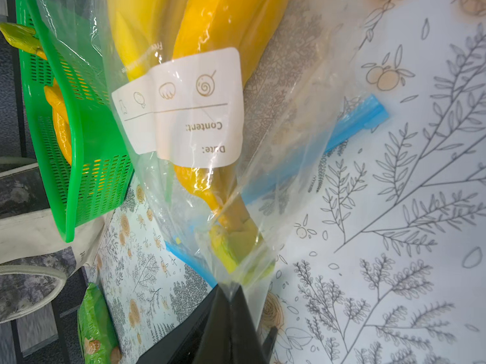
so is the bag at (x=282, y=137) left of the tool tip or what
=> no
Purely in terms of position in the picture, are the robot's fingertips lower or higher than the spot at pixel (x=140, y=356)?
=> higher
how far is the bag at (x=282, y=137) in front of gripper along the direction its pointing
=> ~95 millimeters
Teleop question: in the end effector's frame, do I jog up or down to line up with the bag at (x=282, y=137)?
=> up
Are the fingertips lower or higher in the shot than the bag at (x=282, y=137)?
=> lower
